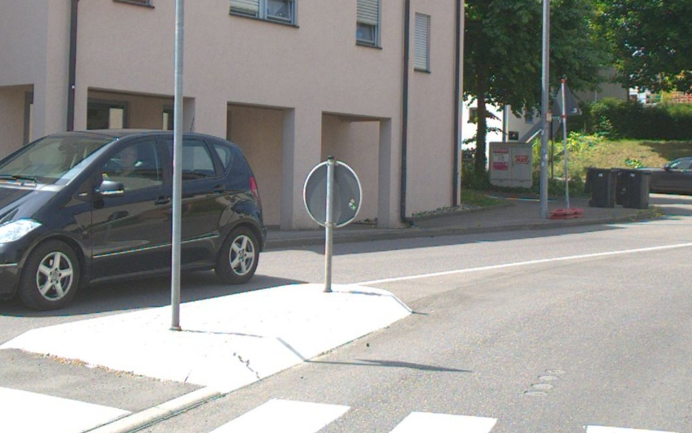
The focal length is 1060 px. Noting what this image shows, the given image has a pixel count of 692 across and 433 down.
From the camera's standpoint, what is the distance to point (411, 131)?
910 inches

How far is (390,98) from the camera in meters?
22.5

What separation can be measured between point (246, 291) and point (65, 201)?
87.1 inches

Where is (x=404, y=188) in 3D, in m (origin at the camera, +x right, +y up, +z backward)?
(1.25, 0.56, -22.80)

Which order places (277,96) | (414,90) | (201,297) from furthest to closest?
(414,90)
(277,96)
(201,297)

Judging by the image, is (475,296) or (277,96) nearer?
(475,296)

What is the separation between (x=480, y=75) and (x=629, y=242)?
20856mm

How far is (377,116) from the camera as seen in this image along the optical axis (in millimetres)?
22218

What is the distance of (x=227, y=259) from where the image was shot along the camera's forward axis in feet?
36.8

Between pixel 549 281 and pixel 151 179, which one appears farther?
pixel 549 281

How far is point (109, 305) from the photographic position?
9.69 meters

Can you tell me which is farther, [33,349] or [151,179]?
[151,179]

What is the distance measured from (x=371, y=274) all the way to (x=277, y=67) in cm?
796

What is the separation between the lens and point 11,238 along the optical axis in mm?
9089

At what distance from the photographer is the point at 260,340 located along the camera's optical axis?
7547 millimetres

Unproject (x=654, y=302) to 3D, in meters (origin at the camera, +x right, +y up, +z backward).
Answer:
(3.06, -0.81, -10.79)

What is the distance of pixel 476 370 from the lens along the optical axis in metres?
7.46

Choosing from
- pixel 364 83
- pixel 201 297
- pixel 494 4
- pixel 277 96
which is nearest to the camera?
pixel 201 297

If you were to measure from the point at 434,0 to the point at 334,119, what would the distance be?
4.94 m

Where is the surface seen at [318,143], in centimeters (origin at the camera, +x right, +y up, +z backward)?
(-54, 137, -2077)

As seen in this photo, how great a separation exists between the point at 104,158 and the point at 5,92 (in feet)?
26.8

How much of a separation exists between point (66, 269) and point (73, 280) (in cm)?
12

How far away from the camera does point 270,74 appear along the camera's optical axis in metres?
19.6
